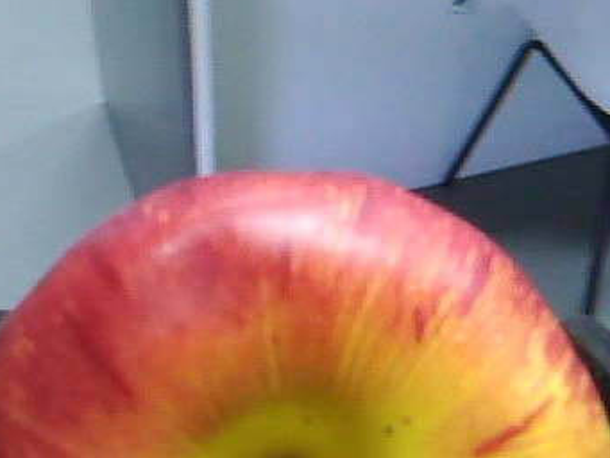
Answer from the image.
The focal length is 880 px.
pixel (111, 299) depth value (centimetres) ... 9.1
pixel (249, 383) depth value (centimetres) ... 9.0
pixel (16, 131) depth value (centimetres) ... 190.3
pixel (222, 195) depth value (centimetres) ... 9.8
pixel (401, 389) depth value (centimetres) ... 9.1
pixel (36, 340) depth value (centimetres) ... 9.2
